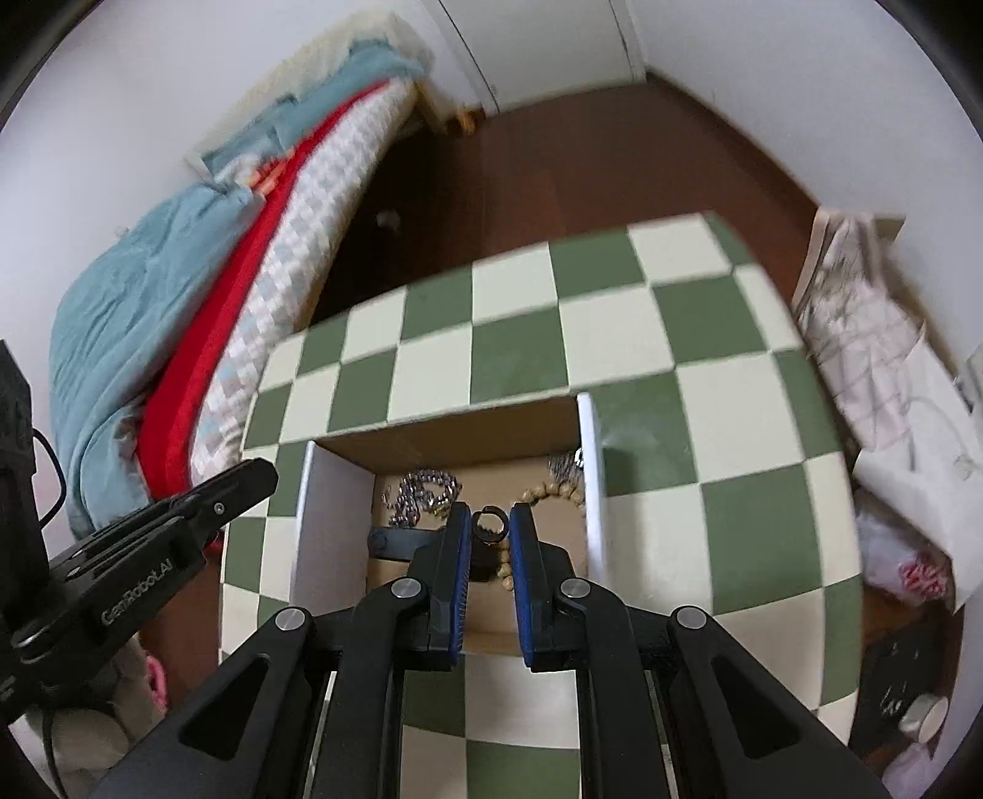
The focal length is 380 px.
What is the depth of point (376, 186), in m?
1.610
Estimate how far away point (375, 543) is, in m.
0.205
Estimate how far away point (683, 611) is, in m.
0.064
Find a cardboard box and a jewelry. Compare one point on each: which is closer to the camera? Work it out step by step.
Cardboard box: at (496, 450), depth ≈ 23.9 cm
Jewelry: at (415, 498), depth ≈ 26.9 cm
Comparison: 23.9 < 26.9
Closer to the camera: cardboard box
